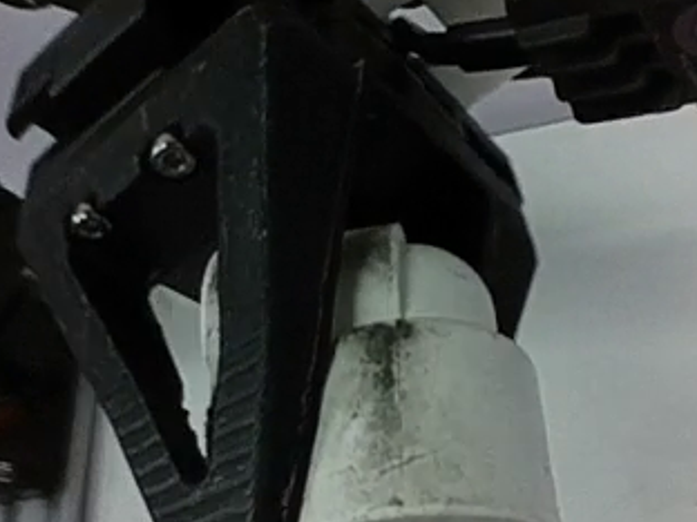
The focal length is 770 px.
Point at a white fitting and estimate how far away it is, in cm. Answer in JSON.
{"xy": [432, 445], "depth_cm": 8.7}
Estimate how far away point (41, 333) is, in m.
0.430
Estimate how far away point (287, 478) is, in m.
0.093
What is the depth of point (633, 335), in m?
0.441
